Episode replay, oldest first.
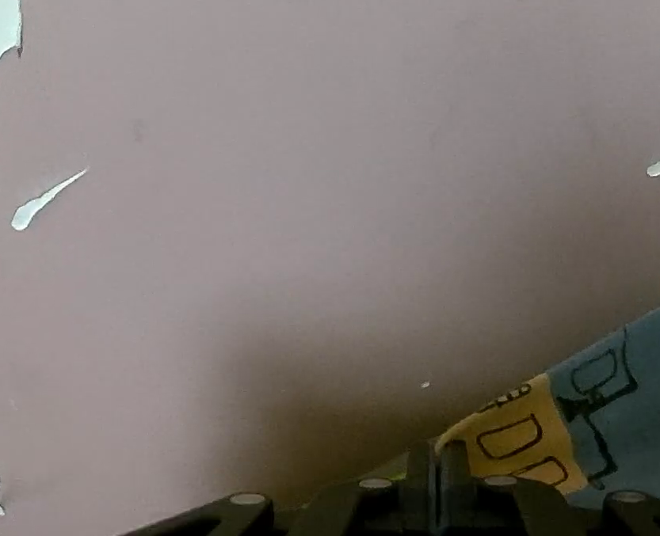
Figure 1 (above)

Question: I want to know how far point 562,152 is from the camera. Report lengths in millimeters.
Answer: 199mm

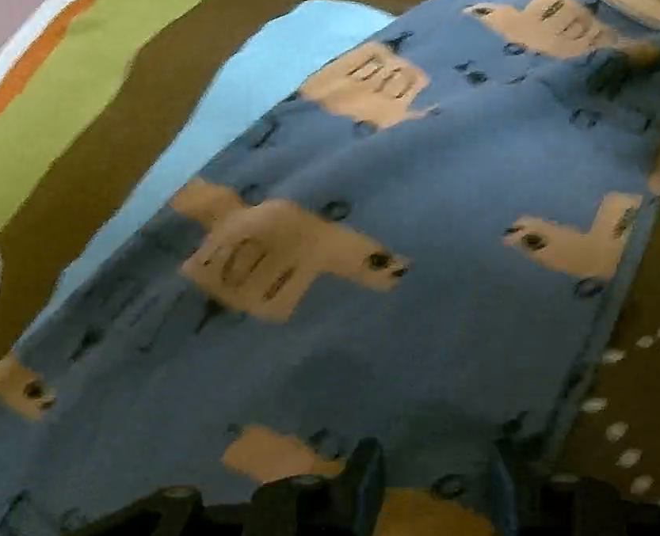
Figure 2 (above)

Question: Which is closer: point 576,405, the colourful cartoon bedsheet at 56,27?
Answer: Point 576,405

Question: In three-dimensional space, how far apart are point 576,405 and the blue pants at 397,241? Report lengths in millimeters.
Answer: 85mm

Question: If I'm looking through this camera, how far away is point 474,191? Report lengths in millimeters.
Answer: 215mm

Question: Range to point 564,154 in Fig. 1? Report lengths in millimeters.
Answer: 200mm

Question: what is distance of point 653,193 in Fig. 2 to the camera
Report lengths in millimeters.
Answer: 200mm

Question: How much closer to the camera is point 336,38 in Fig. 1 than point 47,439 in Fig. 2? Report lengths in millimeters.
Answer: 26mm

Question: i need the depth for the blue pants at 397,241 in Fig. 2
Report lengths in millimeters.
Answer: 208mm

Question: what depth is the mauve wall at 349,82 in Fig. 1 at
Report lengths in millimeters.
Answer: 172mm

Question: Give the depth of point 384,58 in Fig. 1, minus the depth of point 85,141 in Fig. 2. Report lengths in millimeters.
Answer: -118mm

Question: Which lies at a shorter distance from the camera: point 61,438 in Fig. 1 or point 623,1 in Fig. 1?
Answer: Point 623,1 in Fig. 1

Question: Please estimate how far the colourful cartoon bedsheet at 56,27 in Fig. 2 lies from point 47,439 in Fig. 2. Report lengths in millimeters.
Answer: 283mm

